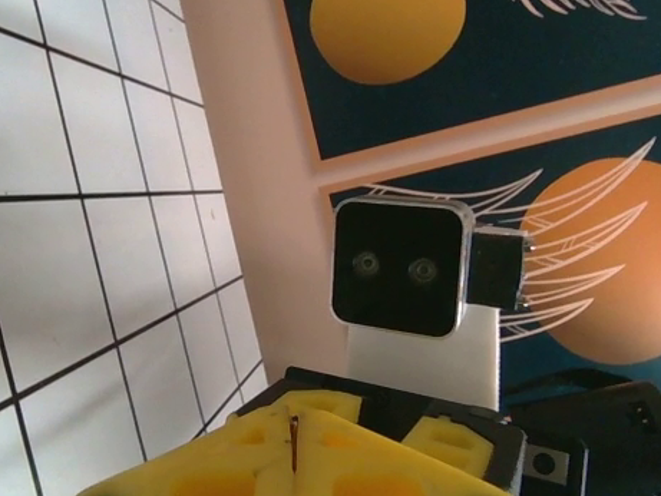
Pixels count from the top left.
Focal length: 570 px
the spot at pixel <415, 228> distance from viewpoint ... 166 millimetres
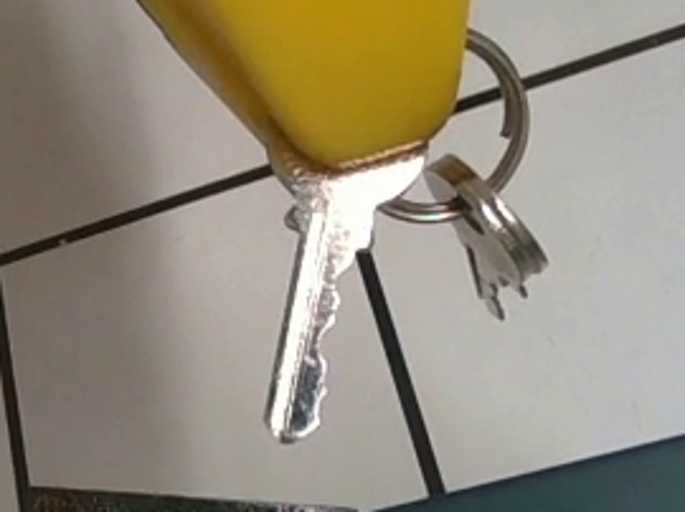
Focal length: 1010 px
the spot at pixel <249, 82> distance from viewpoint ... 100 millimetres
